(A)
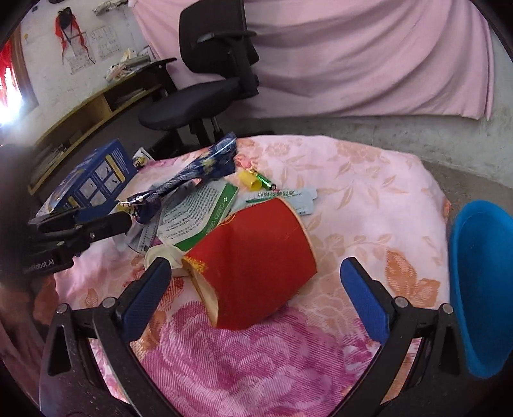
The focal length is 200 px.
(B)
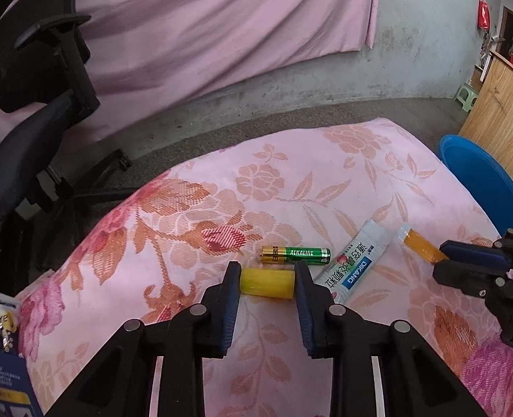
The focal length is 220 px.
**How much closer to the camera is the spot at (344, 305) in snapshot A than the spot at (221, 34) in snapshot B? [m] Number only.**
0.501

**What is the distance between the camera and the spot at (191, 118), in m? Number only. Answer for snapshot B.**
0.914

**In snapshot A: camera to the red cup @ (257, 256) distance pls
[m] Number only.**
0.106

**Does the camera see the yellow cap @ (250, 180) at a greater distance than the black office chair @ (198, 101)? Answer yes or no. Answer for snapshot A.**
No.

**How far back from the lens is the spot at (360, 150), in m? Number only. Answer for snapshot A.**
0.231

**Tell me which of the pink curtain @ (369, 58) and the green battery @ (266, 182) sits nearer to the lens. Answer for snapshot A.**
green battery

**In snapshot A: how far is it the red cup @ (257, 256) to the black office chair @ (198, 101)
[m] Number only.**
0.577

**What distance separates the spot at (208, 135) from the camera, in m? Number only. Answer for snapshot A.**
1.348

